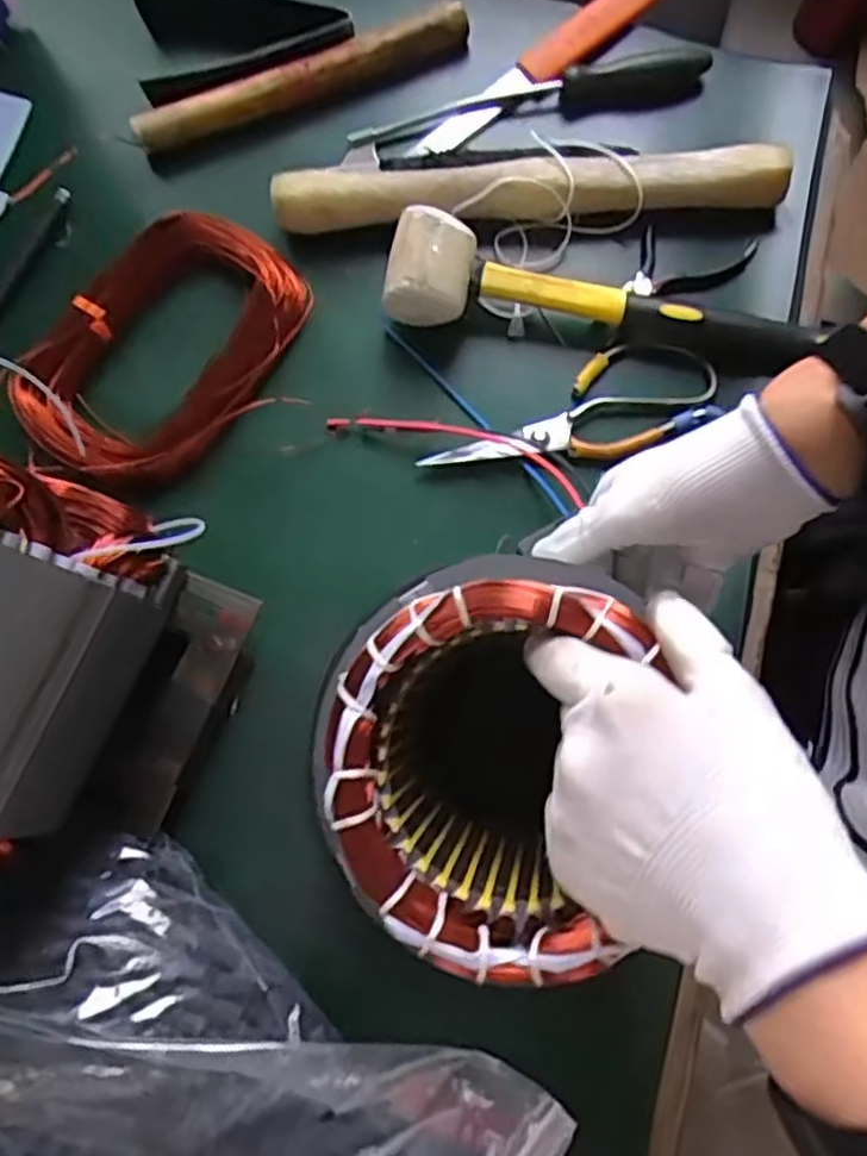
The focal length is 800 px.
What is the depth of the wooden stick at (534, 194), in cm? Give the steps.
Edges: (271, 204), (791, 178)
Physical size ≈ 33.0 cm
Apparent size = sqrt((791 - 271)^2 + (204 - 178)^2) = 521 px
Distance from the camera = focal length * physical size / apparent size = 800 * 33.0 / 521 = 50.7 cm
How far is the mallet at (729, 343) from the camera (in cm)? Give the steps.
Edges: (396, 224), (809, 355)
Physical size ≈ 26.2 cm
Apparent size = sqrt((809 - 396)^2 + (355 - 224)^2) = 433 px
Distance from the camera = focal length * physical size / apparent size = 800 * 26.2 / 433 = 48.4 cm
